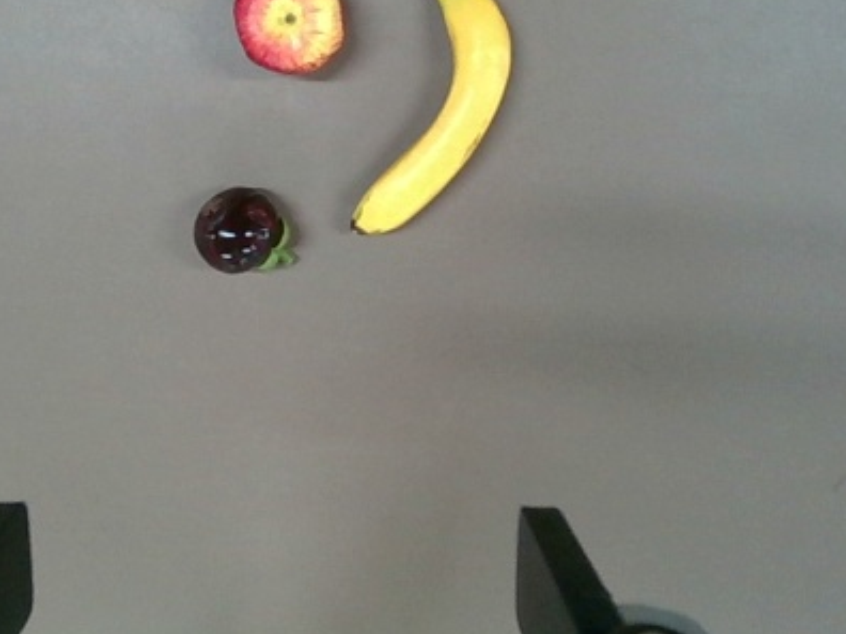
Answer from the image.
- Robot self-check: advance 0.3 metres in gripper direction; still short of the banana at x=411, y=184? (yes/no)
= yes
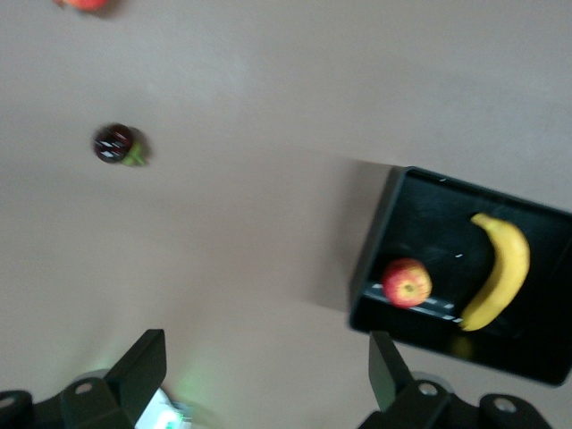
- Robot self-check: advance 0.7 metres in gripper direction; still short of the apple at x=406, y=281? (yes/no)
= no
